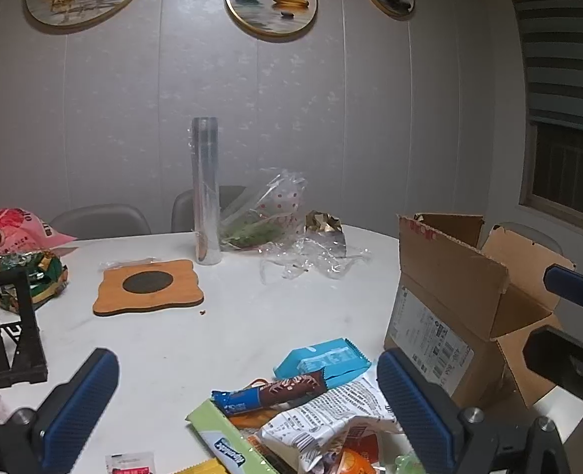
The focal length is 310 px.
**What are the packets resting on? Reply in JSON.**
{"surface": "white table"}

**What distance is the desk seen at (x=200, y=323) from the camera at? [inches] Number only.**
16.1

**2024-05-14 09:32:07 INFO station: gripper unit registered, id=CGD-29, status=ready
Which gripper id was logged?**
The logged gripper id is CGD-29.

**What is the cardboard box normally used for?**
Storing or shipping things

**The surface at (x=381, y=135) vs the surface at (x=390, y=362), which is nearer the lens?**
surface at (x=390, y=362)

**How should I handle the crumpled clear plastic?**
Pinch a fold gently

